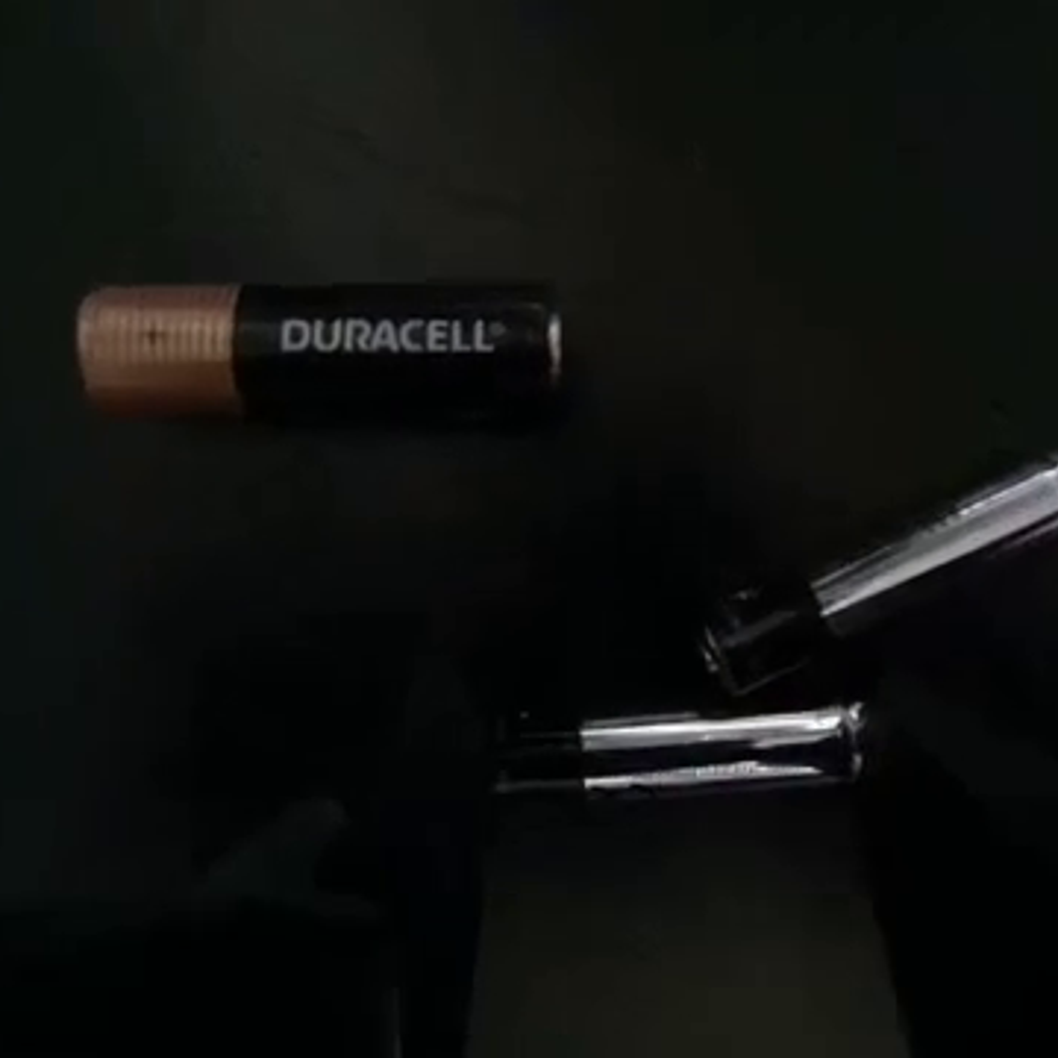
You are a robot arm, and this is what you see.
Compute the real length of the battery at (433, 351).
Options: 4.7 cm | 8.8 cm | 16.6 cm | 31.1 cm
4.7 cm
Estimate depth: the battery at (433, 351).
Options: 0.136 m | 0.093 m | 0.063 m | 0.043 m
0.093 m
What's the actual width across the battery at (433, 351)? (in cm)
1.3 cm
